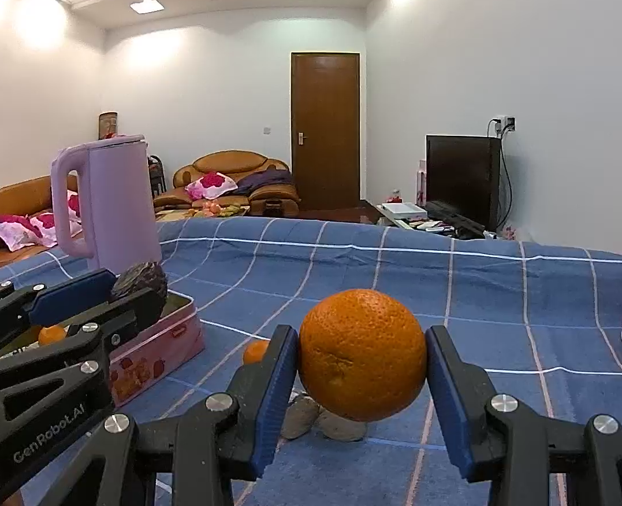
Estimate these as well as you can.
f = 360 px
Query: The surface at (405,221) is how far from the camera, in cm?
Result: ~209.3 centimeters
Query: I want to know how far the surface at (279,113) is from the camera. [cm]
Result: ~418.3 centimeters
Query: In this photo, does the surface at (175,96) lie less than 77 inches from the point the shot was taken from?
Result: No
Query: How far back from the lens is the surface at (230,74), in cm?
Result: ~397.0 centimeters
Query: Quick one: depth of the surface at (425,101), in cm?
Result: ~241.9 centimeters
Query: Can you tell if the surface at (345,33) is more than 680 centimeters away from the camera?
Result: No
